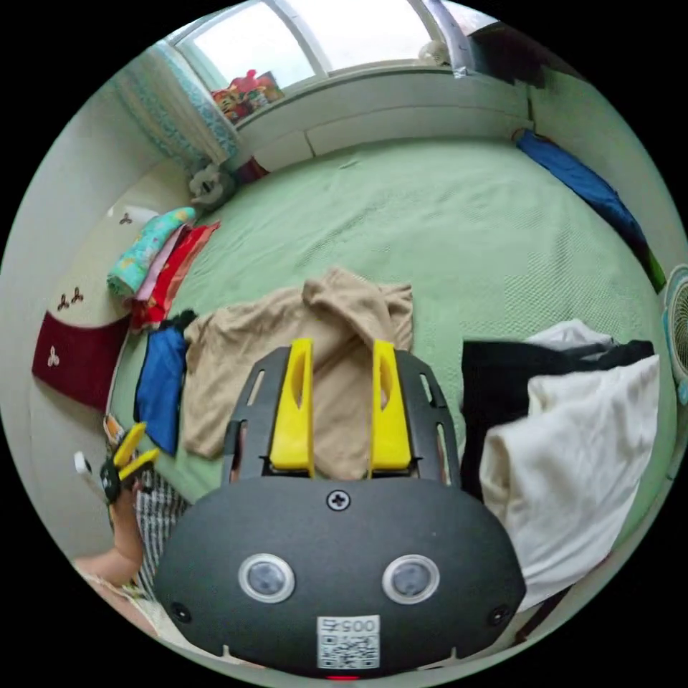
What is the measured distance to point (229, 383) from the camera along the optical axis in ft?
1.09

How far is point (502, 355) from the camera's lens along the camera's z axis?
0.372 feet

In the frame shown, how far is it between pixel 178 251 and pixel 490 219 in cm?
113.1

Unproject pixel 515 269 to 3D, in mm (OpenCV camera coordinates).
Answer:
(274, -130, 243)

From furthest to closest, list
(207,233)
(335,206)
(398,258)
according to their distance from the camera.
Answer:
(207,233) → (335,206) → (398,258)

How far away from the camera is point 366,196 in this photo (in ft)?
1.50

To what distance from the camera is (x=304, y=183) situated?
65.2cm

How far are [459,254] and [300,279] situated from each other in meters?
0.30

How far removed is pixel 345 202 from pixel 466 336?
1.580 ft

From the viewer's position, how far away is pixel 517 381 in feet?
0.33

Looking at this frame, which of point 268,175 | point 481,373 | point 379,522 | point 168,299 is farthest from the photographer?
point 268,175

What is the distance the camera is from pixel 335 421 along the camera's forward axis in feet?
0.81

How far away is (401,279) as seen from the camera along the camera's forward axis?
304 mm

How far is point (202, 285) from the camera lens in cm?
55.3

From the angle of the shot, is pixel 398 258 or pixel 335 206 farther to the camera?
pixel 335 206

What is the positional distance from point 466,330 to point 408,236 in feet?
0.72

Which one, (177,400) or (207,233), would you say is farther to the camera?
(207,233)

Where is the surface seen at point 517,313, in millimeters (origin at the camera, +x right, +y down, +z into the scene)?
(238, -49, 220)

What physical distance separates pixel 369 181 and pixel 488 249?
0.45 m

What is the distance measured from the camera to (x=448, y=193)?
369 millimetres

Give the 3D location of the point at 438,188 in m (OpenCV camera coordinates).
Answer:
(0.236, -0.409, 0.387)

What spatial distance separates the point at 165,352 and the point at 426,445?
0.57 metres

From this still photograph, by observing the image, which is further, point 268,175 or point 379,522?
point 268,175
